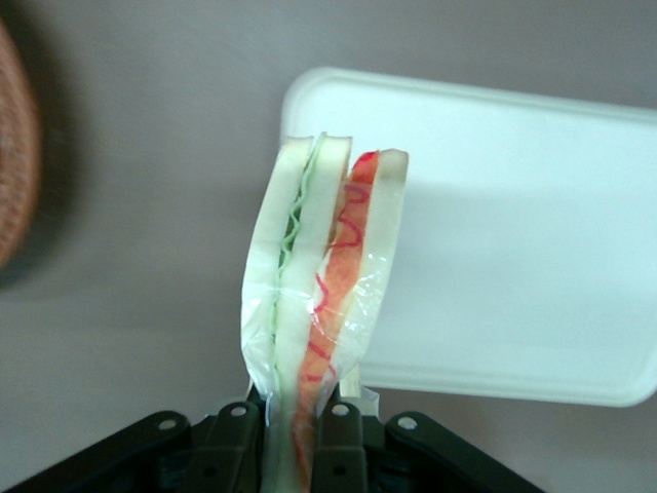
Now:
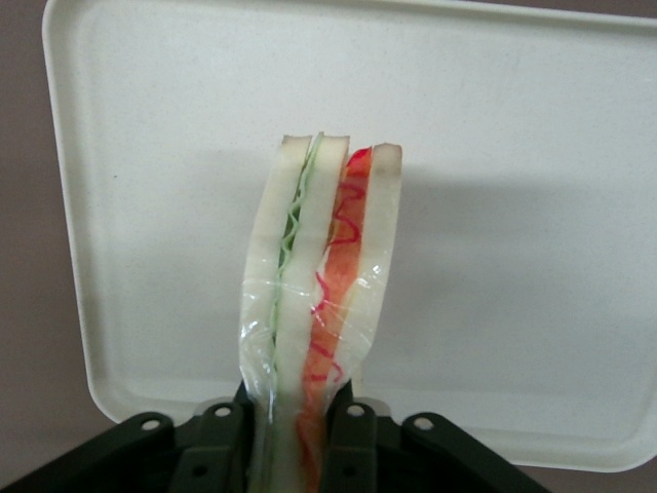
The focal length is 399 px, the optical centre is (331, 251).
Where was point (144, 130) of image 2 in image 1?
hidden
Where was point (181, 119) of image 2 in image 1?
hidden
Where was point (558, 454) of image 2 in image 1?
[587, 395]
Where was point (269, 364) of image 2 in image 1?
moved
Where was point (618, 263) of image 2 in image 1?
[634, 262]
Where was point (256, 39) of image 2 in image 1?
[418, 114]
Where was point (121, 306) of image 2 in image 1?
hidden
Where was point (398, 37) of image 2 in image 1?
[509, 117]
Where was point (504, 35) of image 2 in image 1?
[573, 118]
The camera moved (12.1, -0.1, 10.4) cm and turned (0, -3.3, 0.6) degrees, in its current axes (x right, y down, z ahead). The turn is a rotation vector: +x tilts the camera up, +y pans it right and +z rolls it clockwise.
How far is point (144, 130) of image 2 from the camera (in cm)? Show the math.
In image 1: hidden, so can't triangulate
Depth ≈ 21.3 cm
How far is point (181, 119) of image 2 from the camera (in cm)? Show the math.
In image 1: hidden, so can't triangulate
Depth ≈ 21.0 cm
